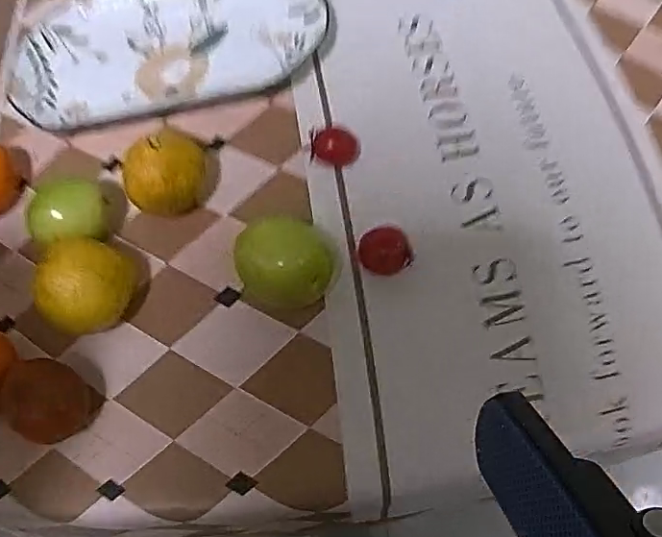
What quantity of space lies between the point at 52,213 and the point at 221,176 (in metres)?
0.12

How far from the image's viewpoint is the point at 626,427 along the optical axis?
33.1 cm

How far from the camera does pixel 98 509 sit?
33.3cm

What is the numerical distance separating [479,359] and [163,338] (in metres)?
0.20

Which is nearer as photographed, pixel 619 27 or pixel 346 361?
pixel 346 361

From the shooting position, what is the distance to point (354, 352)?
36.5 centimetres

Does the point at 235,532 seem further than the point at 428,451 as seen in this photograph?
Yes

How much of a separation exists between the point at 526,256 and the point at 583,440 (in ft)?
0.41

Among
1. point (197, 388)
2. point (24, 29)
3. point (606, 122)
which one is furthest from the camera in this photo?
point (24, 29)

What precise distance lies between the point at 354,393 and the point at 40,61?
389mm

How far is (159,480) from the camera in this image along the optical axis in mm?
339

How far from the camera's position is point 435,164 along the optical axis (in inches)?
16.12

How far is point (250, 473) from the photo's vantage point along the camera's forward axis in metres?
0.34

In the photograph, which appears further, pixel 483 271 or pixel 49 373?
pixel 483 271

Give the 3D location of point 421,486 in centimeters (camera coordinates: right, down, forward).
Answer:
(5.7, 12.9, 33.4)

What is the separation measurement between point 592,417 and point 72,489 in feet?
1.08

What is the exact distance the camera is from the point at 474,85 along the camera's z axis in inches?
17.09

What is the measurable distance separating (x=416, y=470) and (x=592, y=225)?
0.20 metres

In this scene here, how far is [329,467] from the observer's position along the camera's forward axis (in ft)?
1.11

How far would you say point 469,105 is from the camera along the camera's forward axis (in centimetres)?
42.7

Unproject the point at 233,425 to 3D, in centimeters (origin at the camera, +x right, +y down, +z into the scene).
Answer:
(-5.7, 9.6, 35.1)

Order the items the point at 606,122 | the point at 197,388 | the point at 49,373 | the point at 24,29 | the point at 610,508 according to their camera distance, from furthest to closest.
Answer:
1. the point at 24,29
2. the point at 606,122
3. the point at 197,388
4. the point at 49,373
5. the point at 610,508

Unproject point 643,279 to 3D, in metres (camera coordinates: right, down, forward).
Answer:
(0.215, 0.010, 0.366)
